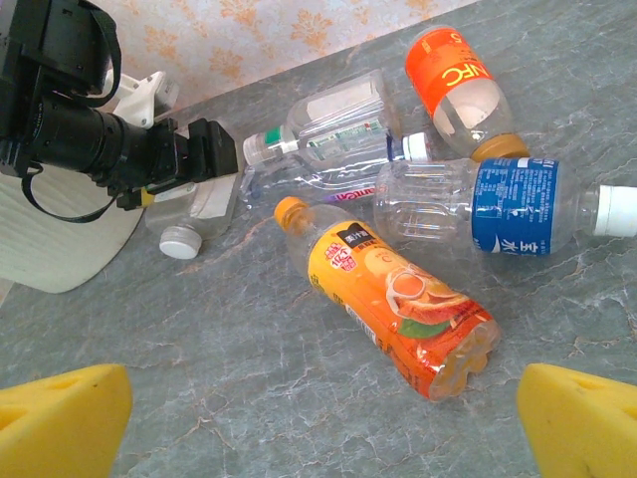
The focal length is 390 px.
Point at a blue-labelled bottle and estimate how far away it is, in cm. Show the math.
Pixel: (523, 206)
Opposite edges: (505, 158), (505, 252)
Apparent span = 252 - 158 = 94 px
Real span: about 6.1 cm
Distance = focal length * real span / apparent span = 390 * 6.1 / 94 = 25.3 cm
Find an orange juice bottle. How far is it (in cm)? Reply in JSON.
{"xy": [436, 334], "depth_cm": 21.7}
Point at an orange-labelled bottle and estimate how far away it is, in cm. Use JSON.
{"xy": [465, 104], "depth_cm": 30.6}
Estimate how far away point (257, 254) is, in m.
0.395
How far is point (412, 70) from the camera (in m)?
0.355
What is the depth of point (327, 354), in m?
0.306
